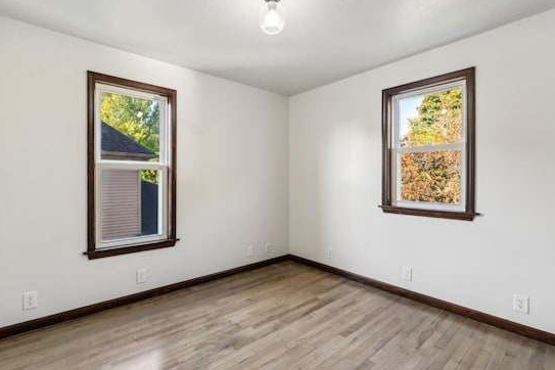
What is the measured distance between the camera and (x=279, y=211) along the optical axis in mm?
4295

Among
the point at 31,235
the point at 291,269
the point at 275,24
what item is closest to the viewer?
the point at 275,24

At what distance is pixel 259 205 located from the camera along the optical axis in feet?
13.2

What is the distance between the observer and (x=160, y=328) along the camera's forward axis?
2.36 m

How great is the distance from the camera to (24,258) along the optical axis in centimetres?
221

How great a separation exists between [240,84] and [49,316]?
10.5 feet

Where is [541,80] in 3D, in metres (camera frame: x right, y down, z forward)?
(2.05, -0.82, 2.26)

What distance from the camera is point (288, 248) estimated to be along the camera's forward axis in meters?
4.43

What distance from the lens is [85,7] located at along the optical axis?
202cm

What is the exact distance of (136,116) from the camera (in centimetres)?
292

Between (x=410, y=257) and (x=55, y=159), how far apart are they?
3.54m

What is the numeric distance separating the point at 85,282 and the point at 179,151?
1.57 meters

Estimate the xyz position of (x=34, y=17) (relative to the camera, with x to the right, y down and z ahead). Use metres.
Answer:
(-1.93, -1.32, 2.13)

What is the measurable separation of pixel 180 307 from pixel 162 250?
2.11 feet

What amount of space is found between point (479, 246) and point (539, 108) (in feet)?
3.98

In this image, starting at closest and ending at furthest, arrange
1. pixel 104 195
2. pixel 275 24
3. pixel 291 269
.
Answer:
pixel 275 24, pixel 104 195, pixel 291 269

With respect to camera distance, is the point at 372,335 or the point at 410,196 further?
the point at 410,196

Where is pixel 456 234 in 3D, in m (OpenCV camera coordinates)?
(1.68, 0.46, 2.72)

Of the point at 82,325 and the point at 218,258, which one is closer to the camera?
the point at 82,325

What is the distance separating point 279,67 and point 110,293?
2968 millimetres

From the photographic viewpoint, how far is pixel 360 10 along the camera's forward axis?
2.14 meters

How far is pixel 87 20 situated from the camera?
7.19 feet

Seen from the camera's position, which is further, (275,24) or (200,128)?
(200,128)
